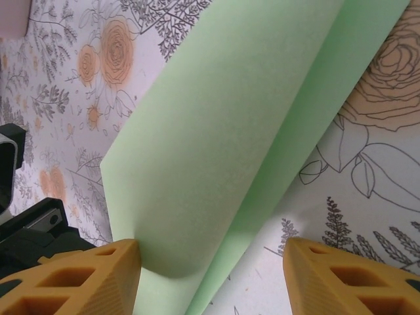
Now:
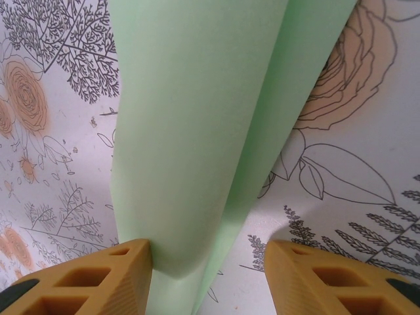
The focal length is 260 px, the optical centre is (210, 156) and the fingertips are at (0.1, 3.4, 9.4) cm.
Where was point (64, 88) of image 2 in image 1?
[153, 50]
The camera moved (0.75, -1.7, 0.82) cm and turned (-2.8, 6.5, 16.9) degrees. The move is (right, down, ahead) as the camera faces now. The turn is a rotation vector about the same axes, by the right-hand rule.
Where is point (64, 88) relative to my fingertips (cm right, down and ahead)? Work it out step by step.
Same point in image 1: (153, 50)
Lens distortion: small
Without the rotation = (153, 50) rotated by (2.8, -6.5, -16.9) degrees = (88, 58)
Parallax in y = 58 − 88 = -30 px
Pixels from centre = 58 − 156 = -98 px
Depth = (focal length × move down − pixels from centre × move ahead) / parallax = (260 × (-1.7) − (-98) × 0.82) / (-30) = (-442 − (-80.36)) / (-30) = -361.64 / (-30) = 12.1 cm
Right of the camera = (x − centre x) × depth / focal length = (64 − 210) × 12.1 / 260 = -6.8 cm
Down from the camera = (y − centre y) × depth / focal length = (88 − 156) × 12.1 / 260 = -3.2 cm
Offset = (right, down, depth) − fingertips = (-6.8, -3.2, 12.1) − (0.1, 3.4, 9.4) = (-6.9, -6.6, 2.7) cm
Between the fingers? no
